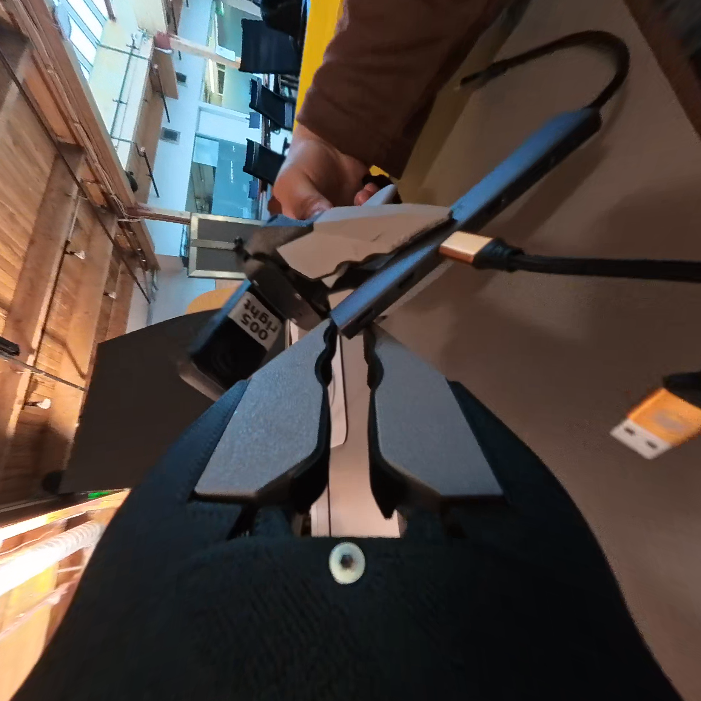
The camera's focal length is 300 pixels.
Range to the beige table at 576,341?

The camera is 15.8 cm from the beige table at 576,341.

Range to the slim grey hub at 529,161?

The camera is 11.5 cm from the slim grey hub at 529,161.

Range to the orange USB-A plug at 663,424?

The camera is 6.7 cm from the orange USB-A plug at 663,424.

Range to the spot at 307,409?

The camera is 8.5 cm from the spot at 307,409.

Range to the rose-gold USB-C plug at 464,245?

The camera is 10.8 cm from the rose-gold USB-C plug at 464,245.

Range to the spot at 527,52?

The camera is 19.2 cm from the spot at 527,52.

